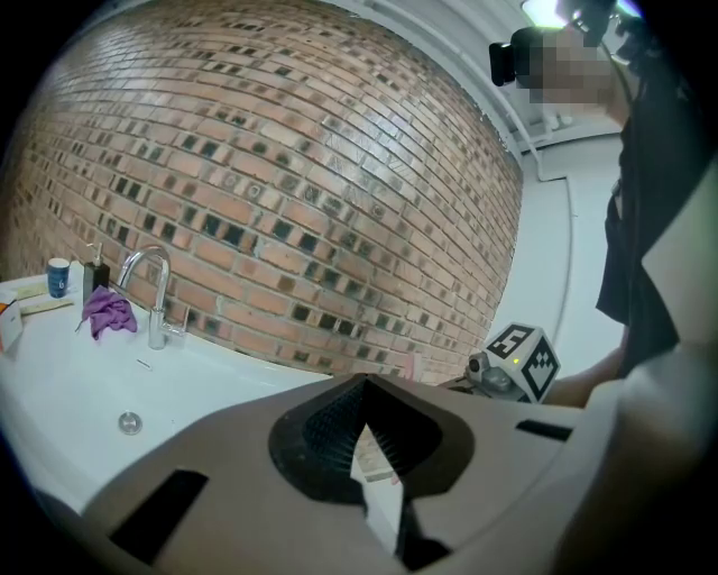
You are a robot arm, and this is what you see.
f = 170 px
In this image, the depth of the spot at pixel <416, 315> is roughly 611 mm.
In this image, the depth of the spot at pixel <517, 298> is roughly 778 mm.
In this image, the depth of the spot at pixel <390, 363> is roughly 606 mm.
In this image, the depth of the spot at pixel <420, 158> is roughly 510 mm.
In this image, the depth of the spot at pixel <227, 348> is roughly 383 mm.
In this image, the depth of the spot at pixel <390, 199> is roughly 495 mm.
